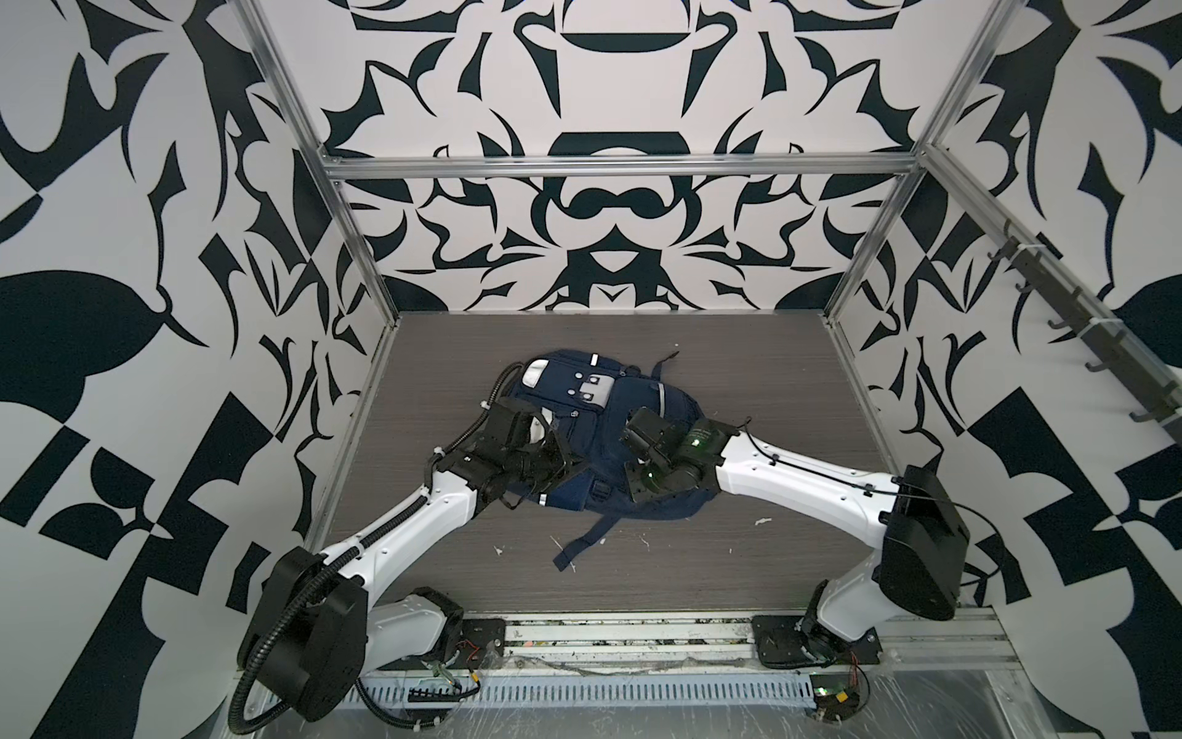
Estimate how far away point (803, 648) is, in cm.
73.9
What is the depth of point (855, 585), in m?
0.56
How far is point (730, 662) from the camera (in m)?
0.73
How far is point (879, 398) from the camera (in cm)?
110.3
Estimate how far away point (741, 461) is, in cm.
54.2
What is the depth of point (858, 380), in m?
1.17
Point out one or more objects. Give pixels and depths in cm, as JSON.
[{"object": "small green circuit board", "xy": [836, 697], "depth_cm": 71.5}, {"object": "white slotted cable duct", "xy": [696, 688], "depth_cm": 71.9}]
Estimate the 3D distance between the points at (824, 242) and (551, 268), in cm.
67.2
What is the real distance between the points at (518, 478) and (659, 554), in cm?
32.8
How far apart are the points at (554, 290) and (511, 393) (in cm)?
40.1
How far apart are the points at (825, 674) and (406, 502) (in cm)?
71.9
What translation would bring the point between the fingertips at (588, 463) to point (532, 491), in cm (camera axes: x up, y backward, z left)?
-3.5, 5.4, 9.1
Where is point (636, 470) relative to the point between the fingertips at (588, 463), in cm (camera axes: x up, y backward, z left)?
0.7, 8.5, -7.7
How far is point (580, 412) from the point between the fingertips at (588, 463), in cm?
12.5
